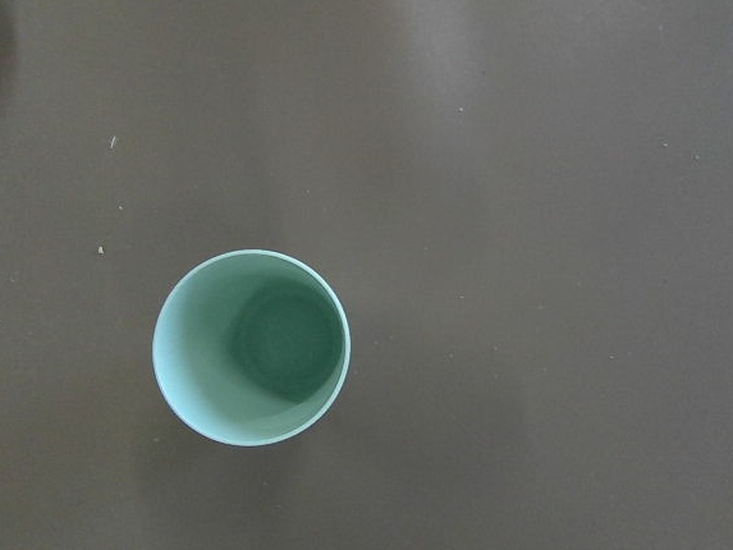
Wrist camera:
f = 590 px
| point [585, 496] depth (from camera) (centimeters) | 29.6 |
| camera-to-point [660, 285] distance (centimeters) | 30.4 |
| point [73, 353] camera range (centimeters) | 31.9 |
